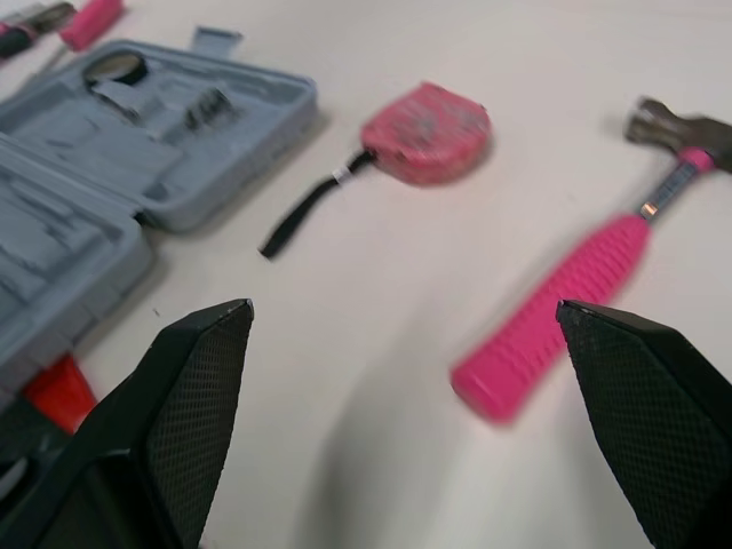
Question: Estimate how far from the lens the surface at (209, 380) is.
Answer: Around 8 cm.

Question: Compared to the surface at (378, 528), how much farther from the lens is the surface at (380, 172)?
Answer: It's 9 cm deeper.

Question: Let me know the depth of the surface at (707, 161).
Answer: 18 cm from the camera.

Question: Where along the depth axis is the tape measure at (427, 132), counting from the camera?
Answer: The depth is 21 cm.

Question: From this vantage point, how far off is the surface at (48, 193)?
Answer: Around 23 cm.

